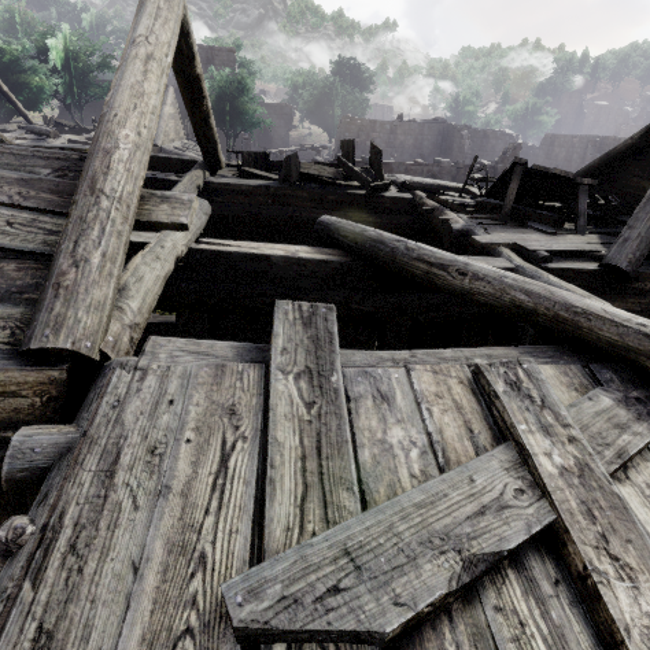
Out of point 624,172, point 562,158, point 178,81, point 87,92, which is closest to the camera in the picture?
point 178,81

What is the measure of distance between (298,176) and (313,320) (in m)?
5.88

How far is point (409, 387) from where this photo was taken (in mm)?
3110

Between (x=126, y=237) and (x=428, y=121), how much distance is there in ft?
145

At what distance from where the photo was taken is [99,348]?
311cm

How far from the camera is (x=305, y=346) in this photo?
3.18 meters

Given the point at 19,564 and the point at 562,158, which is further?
the point at 562,158

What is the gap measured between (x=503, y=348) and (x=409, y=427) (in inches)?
54.0

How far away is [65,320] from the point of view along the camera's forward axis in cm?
298

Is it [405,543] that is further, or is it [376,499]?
[376,499]

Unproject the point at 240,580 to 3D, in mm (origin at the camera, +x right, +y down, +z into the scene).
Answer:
(-346, 1071, 1990)

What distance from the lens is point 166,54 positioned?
15.2 feet

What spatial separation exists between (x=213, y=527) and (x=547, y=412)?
2158mm

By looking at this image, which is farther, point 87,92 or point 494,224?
point 87,92

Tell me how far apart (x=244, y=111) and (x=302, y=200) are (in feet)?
100

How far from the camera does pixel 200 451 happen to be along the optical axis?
255cm

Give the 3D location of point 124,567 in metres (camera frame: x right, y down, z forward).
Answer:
(-0.88, 1.06, 2.11)

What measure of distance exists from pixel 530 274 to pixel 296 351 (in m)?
3.76

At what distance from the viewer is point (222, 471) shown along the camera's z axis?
8.09 ft

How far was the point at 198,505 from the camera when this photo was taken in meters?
2.32

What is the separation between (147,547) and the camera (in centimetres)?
217

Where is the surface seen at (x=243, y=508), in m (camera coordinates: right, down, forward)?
(-0.39, 0.90, 2.31)

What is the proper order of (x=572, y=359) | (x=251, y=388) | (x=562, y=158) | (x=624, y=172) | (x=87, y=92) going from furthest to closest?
(x=562, y=158) > (x=87, y=92) > (x=624, y=172) > (x=572, y=359) > (x=251, y=388)
